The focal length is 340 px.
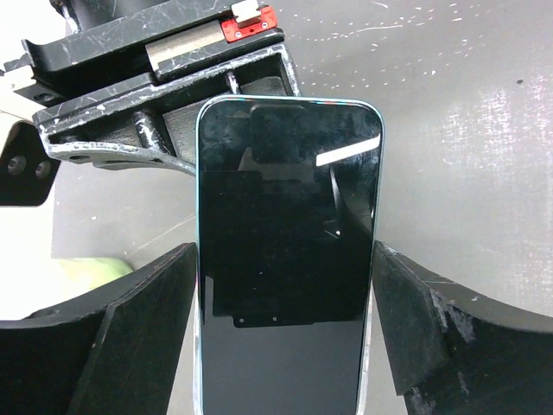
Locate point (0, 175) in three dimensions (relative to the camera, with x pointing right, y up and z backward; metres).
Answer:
(-0.125, 0.014, -0.149)

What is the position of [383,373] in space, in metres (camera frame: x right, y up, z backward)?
(0.078, -0.126, -0.257)

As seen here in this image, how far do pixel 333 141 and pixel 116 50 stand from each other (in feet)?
0.270

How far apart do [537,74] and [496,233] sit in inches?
4.31

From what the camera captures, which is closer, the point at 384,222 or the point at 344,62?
the point at 384,222

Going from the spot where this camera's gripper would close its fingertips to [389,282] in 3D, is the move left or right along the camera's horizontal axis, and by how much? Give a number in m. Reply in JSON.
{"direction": "right", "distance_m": 0.038}

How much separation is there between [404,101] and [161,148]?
0.683 ft

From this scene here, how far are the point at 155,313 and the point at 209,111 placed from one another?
0.069m

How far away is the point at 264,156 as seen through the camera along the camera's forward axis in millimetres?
122

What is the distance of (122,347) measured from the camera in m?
0.080

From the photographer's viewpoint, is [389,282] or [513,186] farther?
[513,186]

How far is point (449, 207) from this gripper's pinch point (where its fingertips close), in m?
0.155

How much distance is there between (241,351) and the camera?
0.135 m

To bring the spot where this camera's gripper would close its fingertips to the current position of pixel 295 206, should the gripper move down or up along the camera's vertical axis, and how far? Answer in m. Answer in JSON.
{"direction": "up", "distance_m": 0.020}

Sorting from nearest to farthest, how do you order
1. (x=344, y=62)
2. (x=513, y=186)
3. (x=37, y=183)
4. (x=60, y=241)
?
1. (x=37, y=183)
2. (x=513, y=186)
3. (x=344, y=62)
4. (x=60, y=241)

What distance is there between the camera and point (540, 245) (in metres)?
0.214

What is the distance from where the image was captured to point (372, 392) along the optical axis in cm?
26.0

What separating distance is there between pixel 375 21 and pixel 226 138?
23.5 centimetres

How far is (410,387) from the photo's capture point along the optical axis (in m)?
0.100

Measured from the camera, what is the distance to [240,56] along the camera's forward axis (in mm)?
124

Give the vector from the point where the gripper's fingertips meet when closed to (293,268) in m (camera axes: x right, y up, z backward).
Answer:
(0.004, -0.004, 0.019)

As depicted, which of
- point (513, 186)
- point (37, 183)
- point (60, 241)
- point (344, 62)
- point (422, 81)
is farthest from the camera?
point (60, 241)

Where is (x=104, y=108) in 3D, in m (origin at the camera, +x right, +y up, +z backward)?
(-0.065, 0.037, -0.124)

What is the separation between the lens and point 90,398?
7.0cm

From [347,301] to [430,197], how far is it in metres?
0.151

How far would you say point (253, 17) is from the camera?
11.6cm

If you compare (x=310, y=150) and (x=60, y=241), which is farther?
(x=60, y=241)
